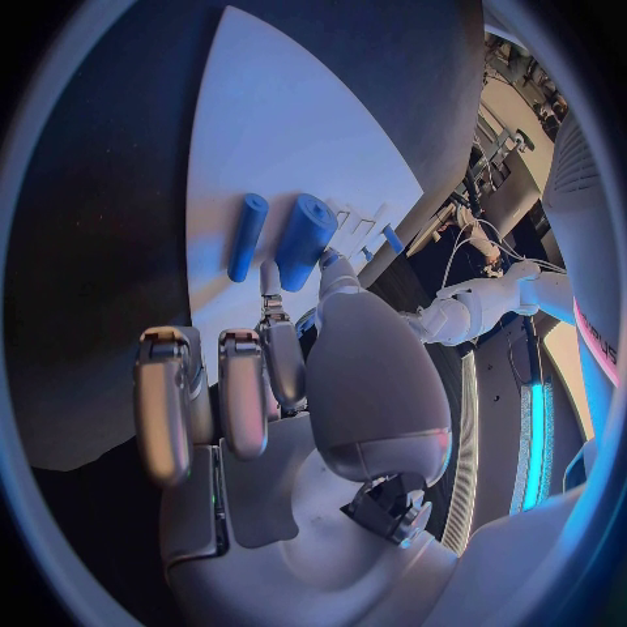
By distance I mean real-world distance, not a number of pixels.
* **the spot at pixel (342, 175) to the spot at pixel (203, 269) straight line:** 11.8 cm
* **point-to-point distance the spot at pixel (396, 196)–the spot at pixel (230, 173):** 22.9 cm
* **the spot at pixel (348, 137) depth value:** 9.5 cm
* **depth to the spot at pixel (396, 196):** 21.1 cm
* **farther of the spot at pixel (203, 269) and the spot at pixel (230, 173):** the spot at pixel (203, 269)
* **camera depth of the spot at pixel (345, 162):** 11.2 cm
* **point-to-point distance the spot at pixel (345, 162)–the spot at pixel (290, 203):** 5.0 cm
